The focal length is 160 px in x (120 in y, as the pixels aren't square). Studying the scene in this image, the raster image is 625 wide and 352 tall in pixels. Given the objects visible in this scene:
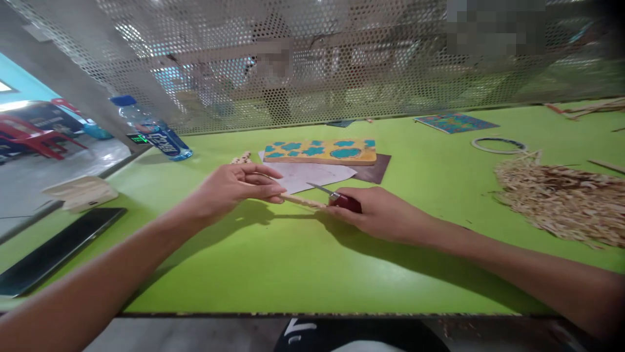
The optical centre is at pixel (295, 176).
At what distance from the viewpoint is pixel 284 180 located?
1.096ft

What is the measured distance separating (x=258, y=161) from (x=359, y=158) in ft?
0.841

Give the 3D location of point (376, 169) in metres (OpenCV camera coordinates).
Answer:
(0.180, -0.021, 0.344)

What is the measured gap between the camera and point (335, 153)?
38.4 centimetres

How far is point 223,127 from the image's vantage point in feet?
2.054

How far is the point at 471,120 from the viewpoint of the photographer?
50.3 centimetres

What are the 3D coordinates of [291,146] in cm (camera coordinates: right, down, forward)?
(-1.1, -11.1, 43.3)

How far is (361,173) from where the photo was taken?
0.334 metres

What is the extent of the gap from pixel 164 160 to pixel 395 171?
64.8 cm

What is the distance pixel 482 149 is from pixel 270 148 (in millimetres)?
530

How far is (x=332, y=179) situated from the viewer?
0.322 m

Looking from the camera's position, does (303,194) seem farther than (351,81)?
No

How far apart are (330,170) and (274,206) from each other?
0.161 metres

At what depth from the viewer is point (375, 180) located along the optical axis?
1.026ft

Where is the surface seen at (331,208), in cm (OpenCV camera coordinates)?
(5.2, 6.2, 22.1)

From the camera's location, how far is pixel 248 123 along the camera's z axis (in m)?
0.631

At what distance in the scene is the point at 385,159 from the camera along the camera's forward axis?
0.370 meters

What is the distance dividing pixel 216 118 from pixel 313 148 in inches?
18.11

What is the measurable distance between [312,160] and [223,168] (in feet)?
0.752
